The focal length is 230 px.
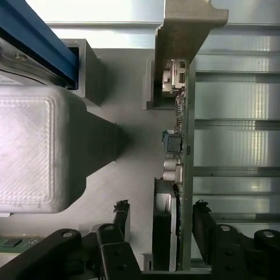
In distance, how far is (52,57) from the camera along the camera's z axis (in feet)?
0.391

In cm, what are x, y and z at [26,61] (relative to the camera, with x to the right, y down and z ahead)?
(-5.2, -3.6, 10.6)

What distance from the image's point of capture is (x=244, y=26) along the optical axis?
7.39 inches

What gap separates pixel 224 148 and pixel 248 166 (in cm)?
2.5

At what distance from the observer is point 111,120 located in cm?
19.0

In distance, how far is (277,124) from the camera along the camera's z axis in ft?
0.613

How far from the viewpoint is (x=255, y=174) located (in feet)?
0.620

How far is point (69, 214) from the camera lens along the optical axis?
19.3 cm

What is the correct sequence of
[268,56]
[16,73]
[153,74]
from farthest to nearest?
[268,56], [153,74], [16,73]

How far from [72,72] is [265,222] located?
0.628ft

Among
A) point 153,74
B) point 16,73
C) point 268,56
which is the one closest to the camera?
point 16,73

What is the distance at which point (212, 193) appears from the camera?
0.631ft

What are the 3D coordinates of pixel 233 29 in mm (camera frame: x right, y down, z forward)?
(78, -92, 188)

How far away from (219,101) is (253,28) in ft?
0.218

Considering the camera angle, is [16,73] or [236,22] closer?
[16,73]

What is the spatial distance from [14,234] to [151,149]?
136 millimetres

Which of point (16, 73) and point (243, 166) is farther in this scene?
point (243, 166)

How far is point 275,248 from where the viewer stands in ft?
0.281

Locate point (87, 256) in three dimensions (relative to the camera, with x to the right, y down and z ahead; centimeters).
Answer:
(-2.1, 4.7, 9.2)

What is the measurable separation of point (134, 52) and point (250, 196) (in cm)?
15.5

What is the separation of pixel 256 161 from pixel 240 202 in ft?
0.123

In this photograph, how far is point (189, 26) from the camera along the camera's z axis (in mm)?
72

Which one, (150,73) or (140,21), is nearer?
(150,73)
